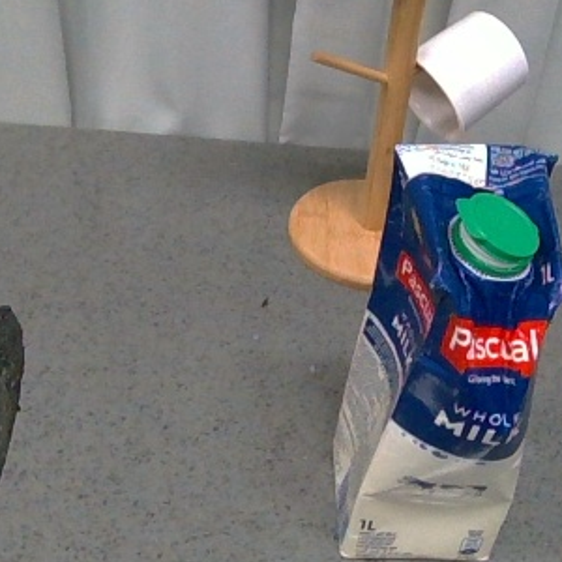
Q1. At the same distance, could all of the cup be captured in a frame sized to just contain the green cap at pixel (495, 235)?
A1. no

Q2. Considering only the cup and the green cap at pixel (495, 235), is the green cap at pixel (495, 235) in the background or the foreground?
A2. the foreground

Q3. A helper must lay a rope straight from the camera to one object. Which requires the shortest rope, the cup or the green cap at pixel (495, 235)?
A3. the green cap

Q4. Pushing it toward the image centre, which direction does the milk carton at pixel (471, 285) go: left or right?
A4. left

